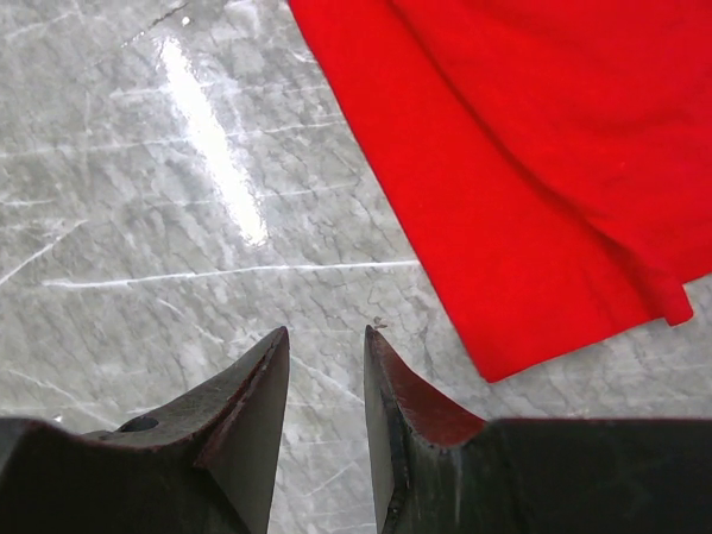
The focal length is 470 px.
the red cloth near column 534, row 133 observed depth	8.9 in
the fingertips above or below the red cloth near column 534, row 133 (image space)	below
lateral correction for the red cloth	right
